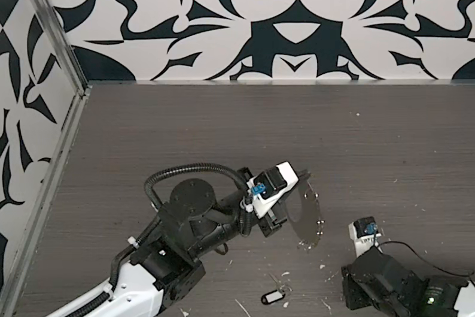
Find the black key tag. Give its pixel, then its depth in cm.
(271, 296), 87.5 cm
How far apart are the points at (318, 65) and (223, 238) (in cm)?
73.3
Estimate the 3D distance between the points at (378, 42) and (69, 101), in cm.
86.3
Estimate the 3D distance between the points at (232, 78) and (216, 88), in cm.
5.7
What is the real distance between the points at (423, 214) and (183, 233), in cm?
61.3
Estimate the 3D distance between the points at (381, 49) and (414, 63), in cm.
11.5
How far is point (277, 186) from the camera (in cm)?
56.9
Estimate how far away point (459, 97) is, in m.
1.25
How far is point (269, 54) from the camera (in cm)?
122.6
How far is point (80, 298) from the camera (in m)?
0.51
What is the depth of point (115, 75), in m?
1.25
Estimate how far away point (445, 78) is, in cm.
129.5
